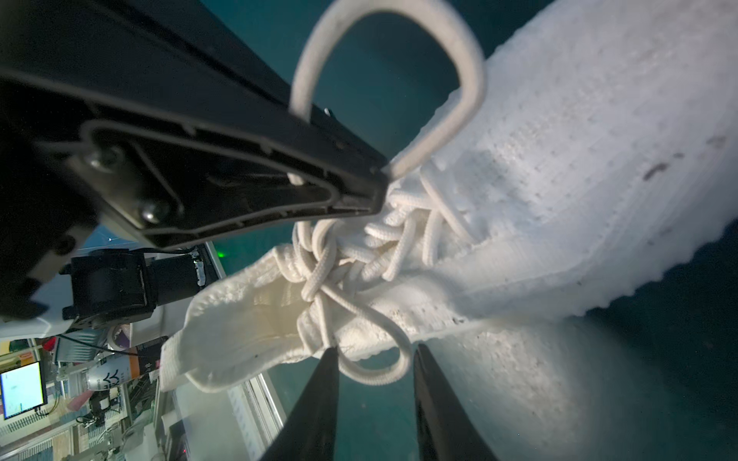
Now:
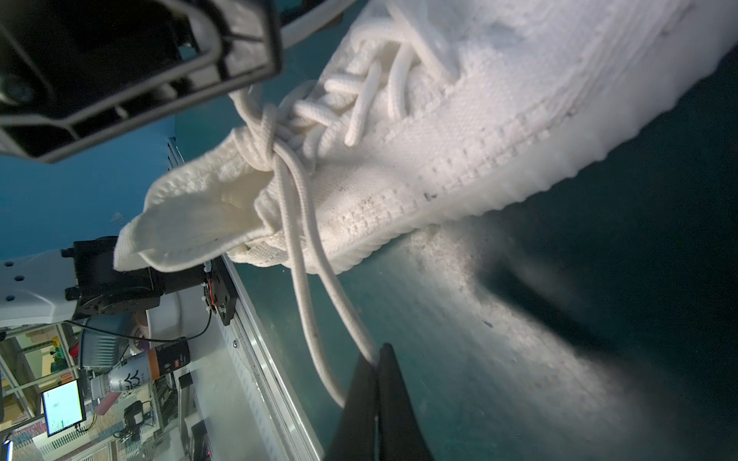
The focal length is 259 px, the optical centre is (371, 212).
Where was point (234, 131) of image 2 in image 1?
[276, 250]
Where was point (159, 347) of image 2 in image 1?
[140, 346]
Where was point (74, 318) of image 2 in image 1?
[66, 332]
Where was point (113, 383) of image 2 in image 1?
[91, 382]
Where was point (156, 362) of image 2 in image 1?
[137, 362]
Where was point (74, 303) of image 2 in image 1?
[70, 322]
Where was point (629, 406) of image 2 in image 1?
out of view
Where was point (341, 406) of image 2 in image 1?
on the gripper
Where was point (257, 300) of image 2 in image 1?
hidden
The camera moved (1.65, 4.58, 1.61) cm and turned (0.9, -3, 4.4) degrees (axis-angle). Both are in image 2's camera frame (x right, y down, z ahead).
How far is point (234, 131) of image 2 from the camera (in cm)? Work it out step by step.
Match in image 1: (276, 250)
Lens distortion: small
Corrected for the turn = (276, 250) rotated by (-0.9, 3, -4.4) degrees = (294, 260)
Disparity in y = 260 - 131 = 129 px
Pixels from centre = 260 - 212 = 48 px
Depth = (focal length * move down - pixels from centre * move ahead) / disparity = (259 * 4.58 - 48 * 1.61) / 129 = (1186.22 - 77.28) / 129 = 1108.94 / 129 = 8.6 cm
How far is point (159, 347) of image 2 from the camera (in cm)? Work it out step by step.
Match in image 1: (140, 346)
Lens distortion: small, but non-square pixels can throw off triangulation
Depth by eye ≈ 61.7 cm
